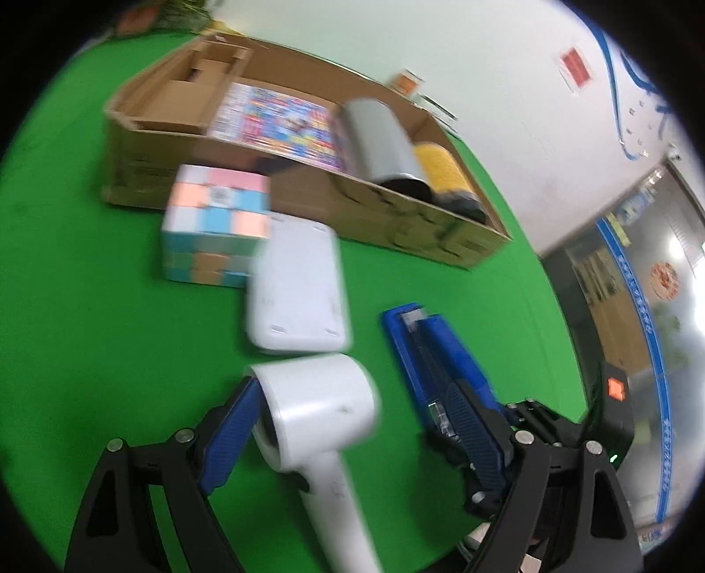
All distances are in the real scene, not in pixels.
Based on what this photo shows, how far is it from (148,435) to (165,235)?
11.2 cm

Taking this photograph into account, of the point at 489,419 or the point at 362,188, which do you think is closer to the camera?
the point at 489,419

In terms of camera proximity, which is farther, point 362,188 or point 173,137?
point 362,188

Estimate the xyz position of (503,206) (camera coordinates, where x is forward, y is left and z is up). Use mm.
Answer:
(673, -438, 286)

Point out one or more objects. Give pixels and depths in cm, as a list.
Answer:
- white handheld fan (315, 412): 12.0 cm
- grey cylinder (380, 141): 22.3 cm
- pastel puzzle cube (216, 225): 12.5 cm
- cardboard box (185, 146): 12.1 cm
- colourful booklet (282, 118): 22.6 cm
- yellow-wrapped roll (440, 167): 26.2 cm

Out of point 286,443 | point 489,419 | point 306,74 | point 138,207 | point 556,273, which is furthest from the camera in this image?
point 556,273

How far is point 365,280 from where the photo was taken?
242mm

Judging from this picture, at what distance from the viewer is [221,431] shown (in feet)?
0.240

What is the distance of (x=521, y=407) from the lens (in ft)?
0.680

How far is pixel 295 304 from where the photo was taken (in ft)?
0.550

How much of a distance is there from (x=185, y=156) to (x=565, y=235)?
2.705 meters

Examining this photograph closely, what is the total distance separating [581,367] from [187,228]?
2.707 meters

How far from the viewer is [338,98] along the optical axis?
1.271ft

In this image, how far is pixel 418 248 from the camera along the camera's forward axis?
0.924 feet

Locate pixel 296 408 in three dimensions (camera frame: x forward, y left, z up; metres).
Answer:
(0.116, 0.027, -0.048)

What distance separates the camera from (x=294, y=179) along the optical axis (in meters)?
0.171

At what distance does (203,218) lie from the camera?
122 mm

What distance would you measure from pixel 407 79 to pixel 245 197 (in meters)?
0.969
